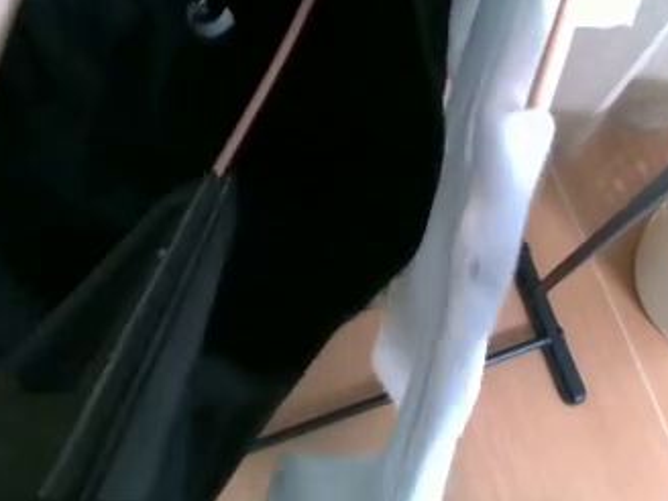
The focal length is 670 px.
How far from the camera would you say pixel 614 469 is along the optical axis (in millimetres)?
1101

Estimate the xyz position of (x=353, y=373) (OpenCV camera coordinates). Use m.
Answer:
(0.040, 0.218, 1.187)

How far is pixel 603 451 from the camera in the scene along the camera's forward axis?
3.650 feet

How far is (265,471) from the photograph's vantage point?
1.134 meters

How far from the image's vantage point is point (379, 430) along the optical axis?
1143mm

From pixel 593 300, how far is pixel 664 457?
0.982 ft

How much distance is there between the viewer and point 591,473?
110.3 centimetres

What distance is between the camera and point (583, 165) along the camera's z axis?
4.164 feet

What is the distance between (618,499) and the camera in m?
1.085

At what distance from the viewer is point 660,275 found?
1.040m

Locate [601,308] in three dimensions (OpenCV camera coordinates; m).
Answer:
(0.507, 0.111, 1.194)

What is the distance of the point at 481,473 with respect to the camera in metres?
1.123

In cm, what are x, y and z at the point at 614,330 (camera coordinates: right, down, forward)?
(52.4, 15.2, 117.7)
